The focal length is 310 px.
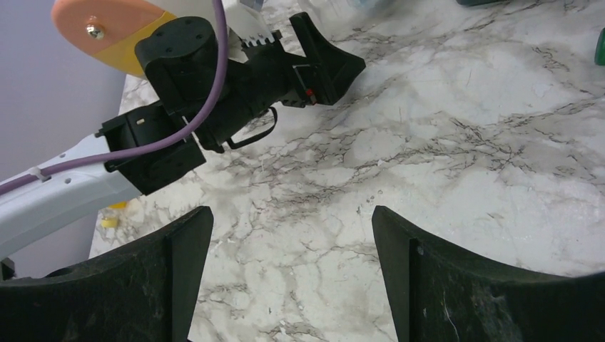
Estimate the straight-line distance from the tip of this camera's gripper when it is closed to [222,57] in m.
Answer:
0.181

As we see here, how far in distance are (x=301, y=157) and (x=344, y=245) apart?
0.141m

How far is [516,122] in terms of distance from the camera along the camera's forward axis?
1.025 feet

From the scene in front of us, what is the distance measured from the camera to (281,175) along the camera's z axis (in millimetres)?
470

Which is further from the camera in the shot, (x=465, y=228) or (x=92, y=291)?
(x=465, y=228)

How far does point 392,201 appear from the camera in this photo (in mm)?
369

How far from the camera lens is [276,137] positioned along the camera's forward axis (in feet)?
1.602

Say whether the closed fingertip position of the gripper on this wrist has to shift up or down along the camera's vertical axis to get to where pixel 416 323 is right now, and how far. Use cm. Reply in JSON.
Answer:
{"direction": "down", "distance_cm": 2.8}

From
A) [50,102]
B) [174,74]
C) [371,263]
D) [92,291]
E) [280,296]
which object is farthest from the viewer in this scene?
[50,102]

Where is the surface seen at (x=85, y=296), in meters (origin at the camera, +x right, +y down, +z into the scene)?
(-0.044, 0.025, 0.062)

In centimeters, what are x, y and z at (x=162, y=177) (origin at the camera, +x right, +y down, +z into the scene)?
(-14.4, 0.4, 31.1)

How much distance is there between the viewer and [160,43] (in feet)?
0.835

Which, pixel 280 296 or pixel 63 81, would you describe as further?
pixel 63 81

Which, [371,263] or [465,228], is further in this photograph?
[371,263]

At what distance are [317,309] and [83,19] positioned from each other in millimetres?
504

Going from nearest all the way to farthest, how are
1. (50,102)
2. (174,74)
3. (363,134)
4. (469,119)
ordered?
(174,74) < (469,119) < (363,134) < (50,102)

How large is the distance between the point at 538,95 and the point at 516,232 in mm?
139

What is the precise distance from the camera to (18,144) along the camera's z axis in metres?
0.680

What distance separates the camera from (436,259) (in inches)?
3.21

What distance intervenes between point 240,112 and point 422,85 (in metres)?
0.220

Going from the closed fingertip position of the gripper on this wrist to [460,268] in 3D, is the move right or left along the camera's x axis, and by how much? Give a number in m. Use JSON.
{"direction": "right", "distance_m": 0.044}

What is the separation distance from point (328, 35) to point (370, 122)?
16.4 centimetres

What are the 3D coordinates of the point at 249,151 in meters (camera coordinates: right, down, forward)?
(-0.092, -0.036, 0.516)

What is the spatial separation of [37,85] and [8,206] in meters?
0.614

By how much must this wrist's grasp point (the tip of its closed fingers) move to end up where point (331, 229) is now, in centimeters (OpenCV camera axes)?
(4.2, 5.6, 25.8)

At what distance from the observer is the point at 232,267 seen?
0.493 m

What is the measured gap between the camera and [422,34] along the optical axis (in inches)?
15.16
